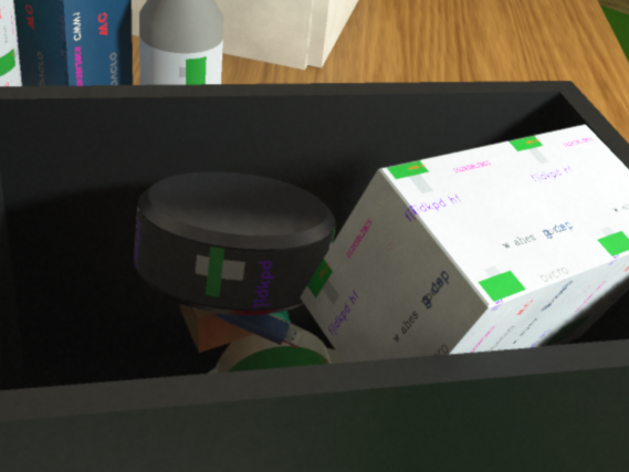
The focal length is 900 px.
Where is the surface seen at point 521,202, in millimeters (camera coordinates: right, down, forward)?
(77, -12, 337)

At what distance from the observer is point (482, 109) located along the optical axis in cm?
45.7

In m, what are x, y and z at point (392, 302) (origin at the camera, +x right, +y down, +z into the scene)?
(0.028, 0.024, 0.326)

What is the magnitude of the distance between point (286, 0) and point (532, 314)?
1.730 ft

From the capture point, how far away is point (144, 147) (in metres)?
0.43

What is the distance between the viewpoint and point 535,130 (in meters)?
0.47

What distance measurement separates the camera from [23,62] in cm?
66.3

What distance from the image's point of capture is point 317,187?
465mm

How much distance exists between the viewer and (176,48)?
62.7 centimetres

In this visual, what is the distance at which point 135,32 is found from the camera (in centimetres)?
84.6

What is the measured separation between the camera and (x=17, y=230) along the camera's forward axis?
442 millimetres

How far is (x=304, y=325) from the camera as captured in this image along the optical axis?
0.52m

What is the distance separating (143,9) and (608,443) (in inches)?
17.65

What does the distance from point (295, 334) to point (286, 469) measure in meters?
0.11

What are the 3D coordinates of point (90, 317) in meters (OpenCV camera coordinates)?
(-0.121, 0.044, 0.485)
